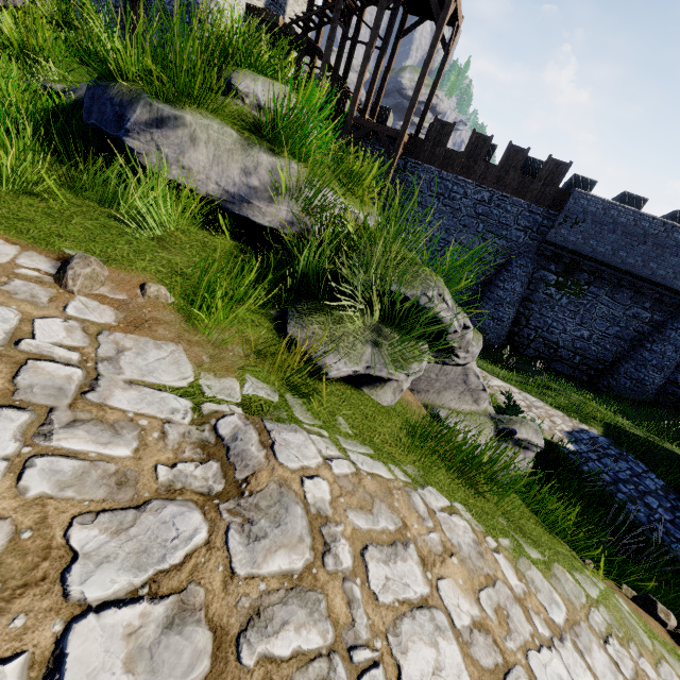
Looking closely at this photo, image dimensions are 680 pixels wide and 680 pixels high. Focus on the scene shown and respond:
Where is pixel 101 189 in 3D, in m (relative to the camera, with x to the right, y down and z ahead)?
(-2.29, -1.44, 3.26)

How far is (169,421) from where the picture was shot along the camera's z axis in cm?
179

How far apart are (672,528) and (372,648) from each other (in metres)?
10.5

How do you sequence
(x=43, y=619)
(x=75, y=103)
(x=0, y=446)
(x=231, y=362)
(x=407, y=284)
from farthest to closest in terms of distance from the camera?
1. (x=75, y=103)
2. (x=407, y=284)
3. (x=231, y=362)
4. (x=0, y=446)
5. (x=43, y=619)

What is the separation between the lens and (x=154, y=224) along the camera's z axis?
3.01 metres

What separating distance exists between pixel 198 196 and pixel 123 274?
1.27m

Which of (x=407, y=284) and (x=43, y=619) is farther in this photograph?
(x=407, y=284)

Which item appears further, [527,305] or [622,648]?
[527,305]

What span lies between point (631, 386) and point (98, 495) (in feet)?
76.5

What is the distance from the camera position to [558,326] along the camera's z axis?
64.4 ft

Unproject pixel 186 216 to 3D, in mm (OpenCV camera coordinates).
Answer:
(-1525, -1229, 3377)

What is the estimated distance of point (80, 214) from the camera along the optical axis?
277 centimetres

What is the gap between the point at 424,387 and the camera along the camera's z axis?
4828mm

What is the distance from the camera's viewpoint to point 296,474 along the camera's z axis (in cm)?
170

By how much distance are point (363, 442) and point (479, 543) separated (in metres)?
0.99

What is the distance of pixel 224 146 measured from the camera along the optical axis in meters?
3.47

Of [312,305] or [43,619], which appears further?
[312,305]

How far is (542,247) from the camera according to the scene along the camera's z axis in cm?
1802

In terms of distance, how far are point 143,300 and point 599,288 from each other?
2213cm

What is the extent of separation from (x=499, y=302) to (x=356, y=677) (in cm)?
2020

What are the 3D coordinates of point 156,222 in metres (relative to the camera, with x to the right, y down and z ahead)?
(-1.74, -1.11, 3.23)

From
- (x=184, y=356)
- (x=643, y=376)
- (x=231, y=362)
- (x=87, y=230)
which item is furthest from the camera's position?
(x=643, y=376)

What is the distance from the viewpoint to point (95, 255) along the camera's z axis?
2469mm
